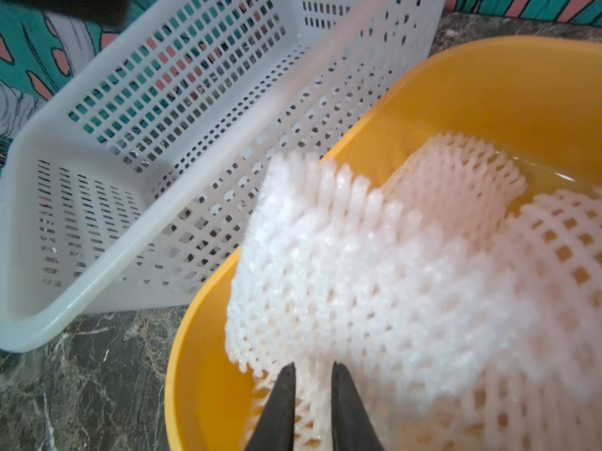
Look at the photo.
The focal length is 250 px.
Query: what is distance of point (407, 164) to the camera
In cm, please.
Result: 16.2 cm
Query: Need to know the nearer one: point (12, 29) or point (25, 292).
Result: point (25, 292)
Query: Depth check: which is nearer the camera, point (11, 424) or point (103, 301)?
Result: point (103, 301)
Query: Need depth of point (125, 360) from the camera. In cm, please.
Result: 21.9 cm
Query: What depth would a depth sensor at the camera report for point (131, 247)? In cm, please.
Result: 12.2 cm
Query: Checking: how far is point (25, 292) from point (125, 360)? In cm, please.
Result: 11.9 cm
